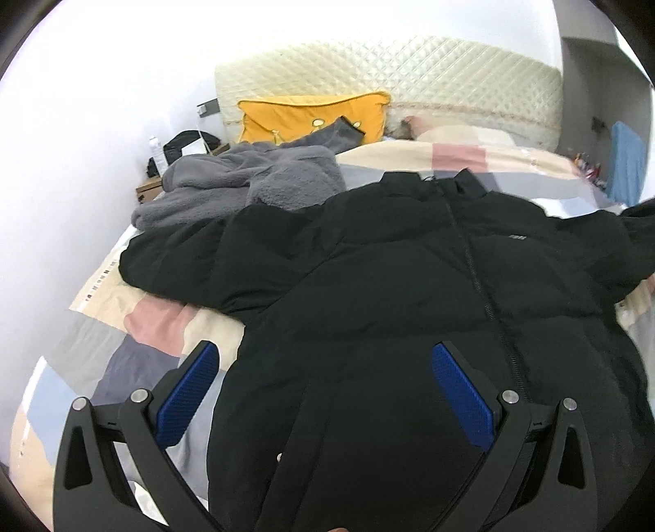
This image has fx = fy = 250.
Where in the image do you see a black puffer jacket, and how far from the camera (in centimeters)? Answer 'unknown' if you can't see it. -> [409, 287], 28 cm
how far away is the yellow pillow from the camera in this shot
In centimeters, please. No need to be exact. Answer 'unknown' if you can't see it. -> 85 cm
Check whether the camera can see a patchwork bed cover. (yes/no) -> yes
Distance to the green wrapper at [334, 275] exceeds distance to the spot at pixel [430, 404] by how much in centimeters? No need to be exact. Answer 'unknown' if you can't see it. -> unknown
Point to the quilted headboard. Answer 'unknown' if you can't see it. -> [409, 78]
